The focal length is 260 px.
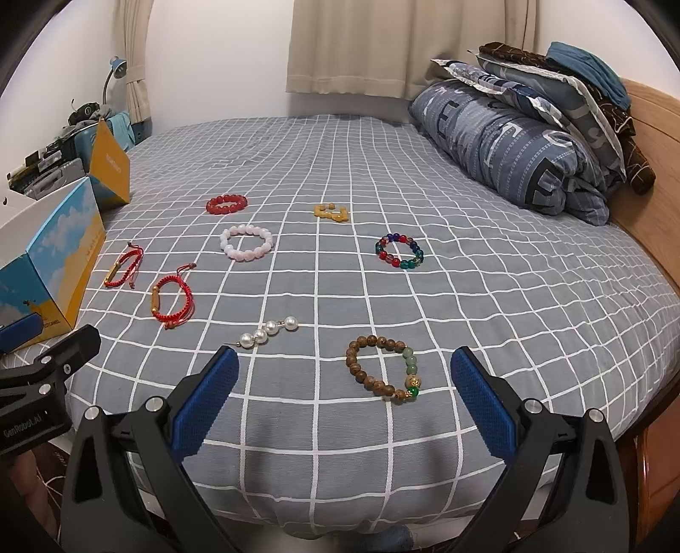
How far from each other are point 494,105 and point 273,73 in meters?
0.986

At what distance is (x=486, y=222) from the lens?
15.76 inches

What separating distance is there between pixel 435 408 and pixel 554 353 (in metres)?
0.150

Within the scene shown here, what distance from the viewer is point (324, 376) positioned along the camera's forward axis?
182 mm

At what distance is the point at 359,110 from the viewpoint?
1.099 m

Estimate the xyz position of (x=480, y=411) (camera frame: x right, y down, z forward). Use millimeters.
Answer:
(49, 50, 78)

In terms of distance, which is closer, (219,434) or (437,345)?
(219,434)

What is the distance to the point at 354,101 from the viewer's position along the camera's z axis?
1066mm

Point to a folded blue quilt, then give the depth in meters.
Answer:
[510, 145], 0.479 meters

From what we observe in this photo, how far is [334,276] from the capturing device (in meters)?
0.277

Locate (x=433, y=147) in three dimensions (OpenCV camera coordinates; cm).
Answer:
(34.7, -51.8, 92.1)

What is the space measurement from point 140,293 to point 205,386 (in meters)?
0.242

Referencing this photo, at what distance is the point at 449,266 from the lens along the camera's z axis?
0.307 metres

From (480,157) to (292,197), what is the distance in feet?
1.749

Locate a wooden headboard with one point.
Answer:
[655,128]

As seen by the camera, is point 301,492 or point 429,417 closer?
point 301,492

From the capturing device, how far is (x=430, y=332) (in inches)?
8.78

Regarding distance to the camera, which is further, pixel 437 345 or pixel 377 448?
pixel 437 345

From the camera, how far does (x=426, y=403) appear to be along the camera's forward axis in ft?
0.541

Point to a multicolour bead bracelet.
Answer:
(398, 251)

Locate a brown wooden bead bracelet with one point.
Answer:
(383, 368)
